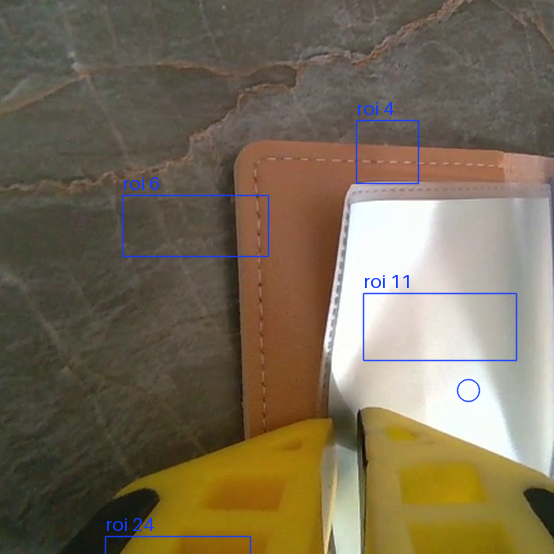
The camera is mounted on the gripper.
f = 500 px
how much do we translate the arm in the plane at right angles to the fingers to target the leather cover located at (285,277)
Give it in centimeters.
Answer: 1.0 centimeters to the left and 2.9 centimeters up.
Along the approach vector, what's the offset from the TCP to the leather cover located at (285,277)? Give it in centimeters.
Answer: 1.0 centimeters ahead.
